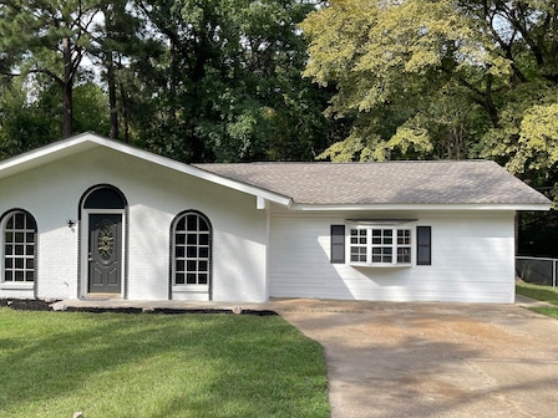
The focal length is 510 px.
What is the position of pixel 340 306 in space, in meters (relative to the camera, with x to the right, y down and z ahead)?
(1.29, 2.06, 10.77)

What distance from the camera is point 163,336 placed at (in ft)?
24.0

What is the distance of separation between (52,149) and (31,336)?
14.0 feet

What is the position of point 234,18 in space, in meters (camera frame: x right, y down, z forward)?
(-1.96, -8.36, 22.51)

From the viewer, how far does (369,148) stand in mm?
22161

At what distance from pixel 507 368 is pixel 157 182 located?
7601 mm

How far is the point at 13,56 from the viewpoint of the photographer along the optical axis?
2183 centimetres

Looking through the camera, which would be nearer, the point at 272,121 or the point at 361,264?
the point at 361,264

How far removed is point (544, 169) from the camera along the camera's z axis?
20.6 meters

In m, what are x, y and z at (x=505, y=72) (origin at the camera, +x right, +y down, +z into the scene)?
(8.14, -4.92, 19.15)

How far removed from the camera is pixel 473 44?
1950 cm

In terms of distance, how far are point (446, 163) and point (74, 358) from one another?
12.1 m

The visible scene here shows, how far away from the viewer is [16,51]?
2054cm

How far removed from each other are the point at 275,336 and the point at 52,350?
3.06 m

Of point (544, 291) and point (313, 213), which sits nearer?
point (313, 213)

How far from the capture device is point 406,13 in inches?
778

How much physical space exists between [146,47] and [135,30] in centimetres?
107

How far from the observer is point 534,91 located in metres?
20.0

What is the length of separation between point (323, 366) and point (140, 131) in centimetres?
2336

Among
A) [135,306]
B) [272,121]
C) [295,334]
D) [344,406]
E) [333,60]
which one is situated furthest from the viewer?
[272,121]

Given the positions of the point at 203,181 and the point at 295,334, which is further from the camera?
the point at 203,181

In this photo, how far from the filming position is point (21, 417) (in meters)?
4.00

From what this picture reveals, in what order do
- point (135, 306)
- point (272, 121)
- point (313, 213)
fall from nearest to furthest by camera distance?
point (135, 306)
point (313, 213)
point (272, 121)
